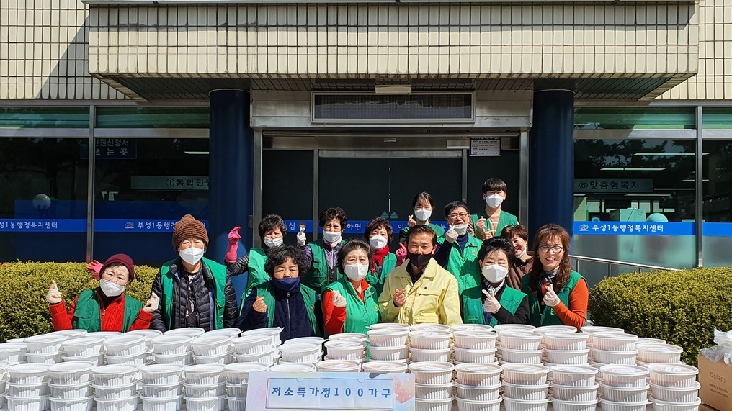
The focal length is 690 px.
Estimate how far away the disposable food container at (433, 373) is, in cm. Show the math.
Opposite edges: (408, 368), (453, 368)
True size ≈ 21.6 cm
Size in pixels = 453 - 408 = 45 px
Distance = focal length * true size / size in pixels = 690 * 21.6 / 45 = 331.2 cm
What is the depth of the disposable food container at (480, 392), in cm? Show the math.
Opposite edges: (456, 391), (499, 392)
True size ≈ 20.3 cm
Size in pixels = sqrt((499 - 456)^2 + (392 - 391)^2) = 43 px
Distance = focal length * true size / size in pixels = 690 * 20.3 / 43 = 325.7 cm
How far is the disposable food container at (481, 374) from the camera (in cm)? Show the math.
Opposite edges: (455, 370), (501, 370)
True size ≈ 22.2 cm
Size in pixels = 501 - 455 = 46 px
Distance = focal length * true size / size in pixels = 690 * 22.2 / 46 = 333.0 cm
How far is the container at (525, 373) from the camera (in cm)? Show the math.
Opposite edges: (502, 373), (547, 374)
True size ≈ 21.7 cm
Size in pixels = sqrt((547 - 502)^2 + (374 - 373)^2) = 45 px
Distance = focal length * true size / size in pixels = 690 * 21.7 / 45 = 332.7 cm
